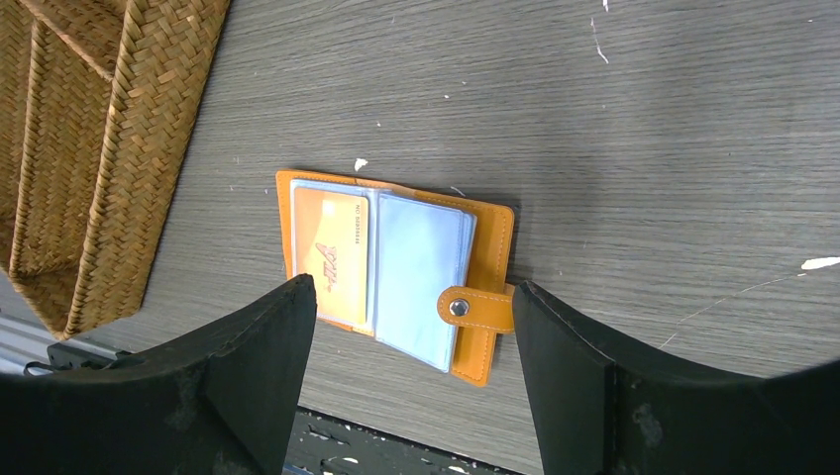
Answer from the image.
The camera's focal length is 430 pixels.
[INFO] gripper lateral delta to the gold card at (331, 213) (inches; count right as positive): -2.1
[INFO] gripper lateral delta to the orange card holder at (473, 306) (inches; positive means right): 1.1
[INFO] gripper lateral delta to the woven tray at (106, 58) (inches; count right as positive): -7.6
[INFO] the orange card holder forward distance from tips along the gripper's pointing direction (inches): 1.1
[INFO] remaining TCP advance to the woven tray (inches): 6.7
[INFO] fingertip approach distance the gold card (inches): 3.9
